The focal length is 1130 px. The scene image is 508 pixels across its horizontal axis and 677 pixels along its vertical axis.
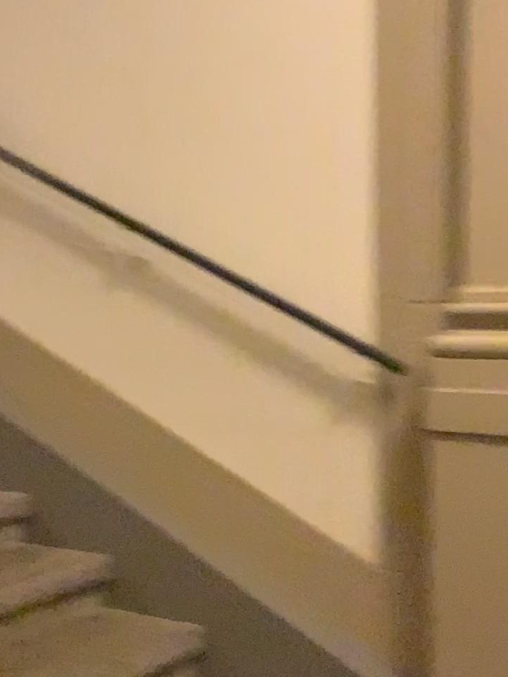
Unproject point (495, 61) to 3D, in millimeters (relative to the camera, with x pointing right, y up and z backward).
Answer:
(590, 678, -2762)

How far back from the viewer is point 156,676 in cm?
295

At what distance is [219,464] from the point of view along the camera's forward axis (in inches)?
130

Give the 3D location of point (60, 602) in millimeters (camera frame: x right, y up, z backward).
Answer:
(-522, -710, -3055)

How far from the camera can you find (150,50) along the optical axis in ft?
11.1

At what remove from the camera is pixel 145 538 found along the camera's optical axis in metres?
3.31

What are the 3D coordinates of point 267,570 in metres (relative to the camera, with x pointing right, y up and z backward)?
(0.04, -0.64, -3.15)

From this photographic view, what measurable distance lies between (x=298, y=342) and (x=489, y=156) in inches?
29.2

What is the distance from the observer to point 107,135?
347 cm

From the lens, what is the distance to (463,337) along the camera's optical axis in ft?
8.92

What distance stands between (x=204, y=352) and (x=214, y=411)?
17cm

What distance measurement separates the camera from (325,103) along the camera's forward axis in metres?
3.07

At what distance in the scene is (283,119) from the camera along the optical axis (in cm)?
315

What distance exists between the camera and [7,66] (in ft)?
12.2
